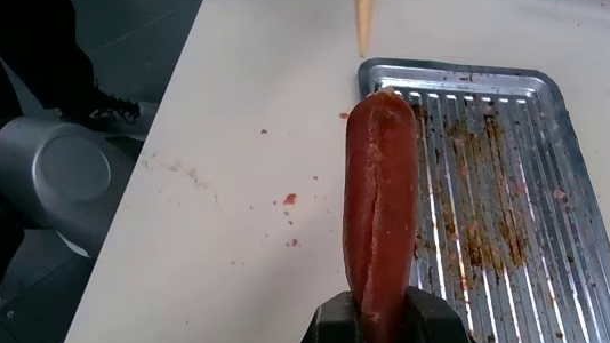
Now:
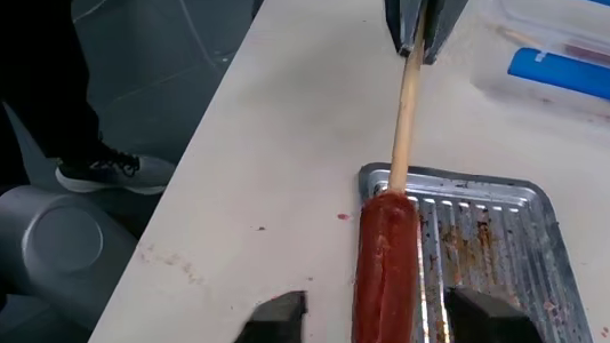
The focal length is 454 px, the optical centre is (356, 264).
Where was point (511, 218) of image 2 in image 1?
[518, 110]
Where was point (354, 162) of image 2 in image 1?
[353, 61]
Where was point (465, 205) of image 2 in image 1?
[470, 98]
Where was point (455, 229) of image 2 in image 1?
[460, 123]
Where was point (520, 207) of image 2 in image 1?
[527, 98]
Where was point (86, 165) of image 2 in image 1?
[85, 115]
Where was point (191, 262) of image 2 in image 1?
[196, 168]
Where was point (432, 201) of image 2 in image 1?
[435, 96]
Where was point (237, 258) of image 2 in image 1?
[241, 162]
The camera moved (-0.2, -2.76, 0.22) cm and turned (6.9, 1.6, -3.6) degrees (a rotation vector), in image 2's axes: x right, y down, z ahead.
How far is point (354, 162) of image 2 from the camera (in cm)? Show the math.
In image 1: (353, 61)
Lens distortion: small
Without the rotation = (353, 61) rotated by (-6.9, -1.6, 3.6) degrees = (351, 123)
Shift in y = 123 - 162 = -39 px
Pixels from centre = 123 - 264 = -141 px
Depth = (focal length * move down - pixels from centre * move ahead) / shift = (454 * (-2.76) - (-141) * 0.22) / (-39) = (-1253.04 - (-31.02)) / (-39) = -1222.02 / (-39) = 31.3 cm
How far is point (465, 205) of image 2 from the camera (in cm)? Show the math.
In image 1: (470, 98)
Lens distortion: small
Without the rotation = (470, 98) rotated by (-6.9, -1.6, 3.6) degrees = (461, 165)
Shift in y = 165 - 205 = -40 px
Pixels from centre = 165 - 264 = -99 px
Depth = (focal length * move down - pixels from centre * move ahead) / shift = (454 * (-2.76) - (-99) * 0.22) / (-40) = (-1253.04 - (-21.78)) / (-40) = -1231.26 / (-40) = 30.8 cm
